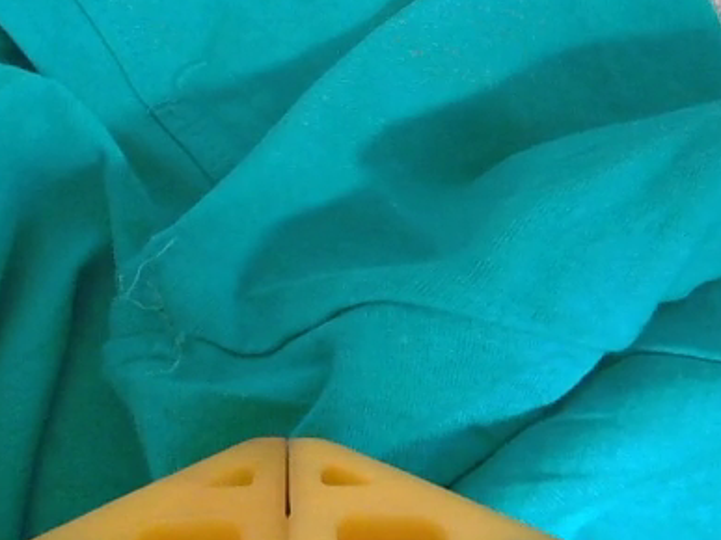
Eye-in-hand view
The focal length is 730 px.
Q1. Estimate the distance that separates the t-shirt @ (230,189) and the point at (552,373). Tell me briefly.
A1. Measured in 3D, the distance from the t-shirt @ (230,189) to the point at (552,373) is 70 mm.

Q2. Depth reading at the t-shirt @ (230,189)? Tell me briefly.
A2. From the viewpoint of this photo, the t-shirt @ (230,189) is 146 mm away.

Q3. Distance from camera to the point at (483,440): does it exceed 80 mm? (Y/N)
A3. Y

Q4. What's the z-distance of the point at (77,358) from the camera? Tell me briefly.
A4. From the viewpoint of this photo, the point at (77,358) is 144 mm away.

